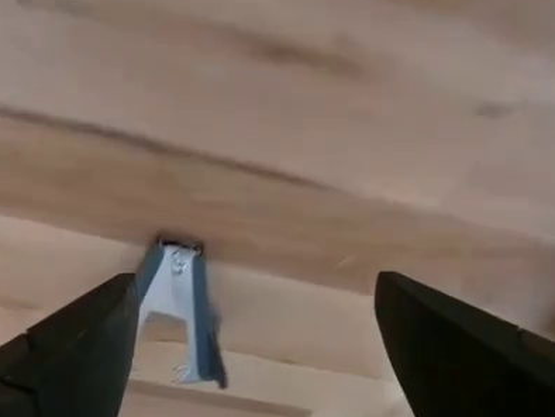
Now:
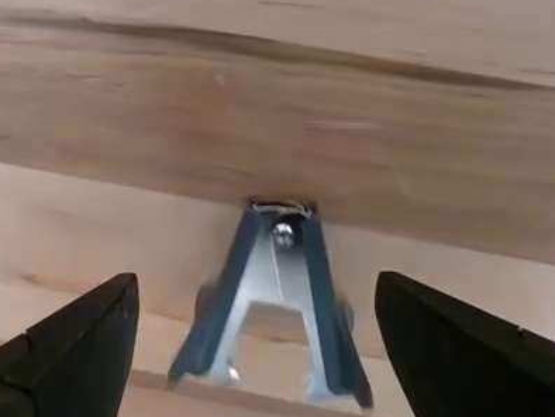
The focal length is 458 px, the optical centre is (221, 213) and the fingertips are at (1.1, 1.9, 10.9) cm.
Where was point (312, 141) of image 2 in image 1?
[200, 206]
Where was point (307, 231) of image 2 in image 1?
[196, 264]
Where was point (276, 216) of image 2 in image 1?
[175, 252]
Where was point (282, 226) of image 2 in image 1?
[179, 259]
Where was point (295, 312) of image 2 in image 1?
[181, 320]
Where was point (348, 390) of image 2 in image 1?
[212, 376]
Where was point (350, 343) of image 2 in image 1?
[215, 341]
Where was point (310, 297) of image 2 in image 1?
[192, 310]
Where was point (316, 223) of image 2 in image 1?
[202, 258]
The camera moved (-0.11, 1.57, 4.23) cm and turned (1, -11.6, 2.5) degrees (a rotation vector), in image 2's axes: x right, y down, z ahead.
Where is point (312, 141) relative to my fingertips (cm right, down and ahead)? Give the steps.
In image 1: (200, 206)
Lens distortion: small
With the camera's turn undone = (200, 206) rotated by (-1, 11.6, -2.5) degrees = (293, 213)
Disparity in y = 213 - 141 = 72 px
Pixels from centre = 213 - 213 = 0 px
Depth = (focal length · move down - pixels from centre · move ahead) / disparity = (458 · 1.57 - 0 · 4.23) / 72 = (719.06 - 0) / 72 = 719.06 / 72 = 10.0 cm
Right of the camera = (x - centre x) · depth / focal length = (312 - 221) · 10.0 / 458 = 2.0 cm
Down from the camera = (y - centre y) · depth / focal length = (141 - 213) · 10.0 / 458 = -1.6 cm
Offset = (right, down, depth) - fingertips = (2.0, -1.6, 10.0) - (1.1, 1.9, 10.9) = (0.9, -3.5, -0.9) cm
If I closed now, would that point be between the fingertips? no
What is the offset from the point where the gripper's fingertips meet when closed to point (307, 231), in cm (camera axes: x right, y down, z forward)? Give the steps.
In image 1: (196, 264)
Lens distortion: small
With the camera's turn undone = (196, 264) rotated by (-1, 11.6, -2.5) degrees = (292, 272)
Disparity in y = 272 - 231 = 41 px
Pixels from centre = 272 - 213 = 59 px
Depth = (focal length · move down - pixels from centre · move ahead) / disparity = (458 · 1.57 - 59 · 4.23) / 41 = (719.06 - 249.57) / 41 = 469.49 / 41 = 11.5 cm
Right of the camera = (x - centre x) · depth / focal length = (307 - 221) · 11.5 / 458 = 2.2 cm
Down from the camera = (y - centre y) · depth / focal length = (231 - 213) · 11.5 / 458 = 0.5 cm
Offset = (right, down, depth) - fingertips = (2.2, 0.5, 11.5) - (1.1, 1.9, 10.9) = (1.1, -1.4, 0.6) cm
If I closed now, would that point be between the fingertips? maybe
